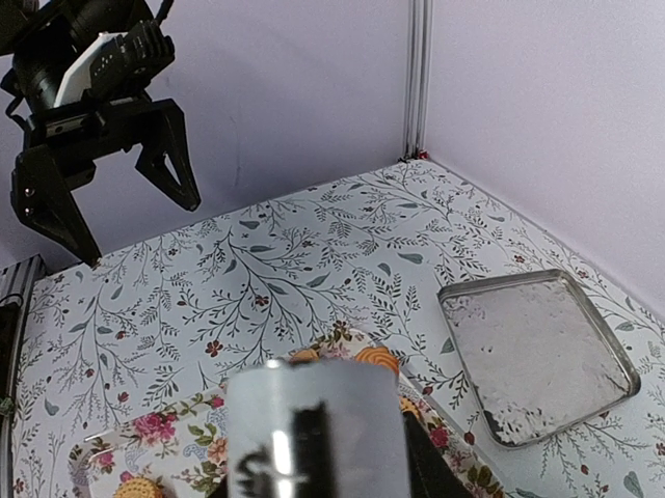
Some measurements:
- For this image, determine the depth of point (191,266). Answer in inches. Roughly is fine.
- 17 inches
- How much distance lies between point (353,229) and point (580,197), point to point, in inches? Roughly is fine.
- 13 inches
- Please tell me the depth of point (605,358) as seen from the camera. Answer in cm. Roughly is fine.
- 28 centimetres
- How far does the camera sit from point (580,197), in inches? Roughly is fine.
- 16 inches
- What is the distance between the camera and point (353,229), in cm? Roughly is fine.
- 47 centimetres
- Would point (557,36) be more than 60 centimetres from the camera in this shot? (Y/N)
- N
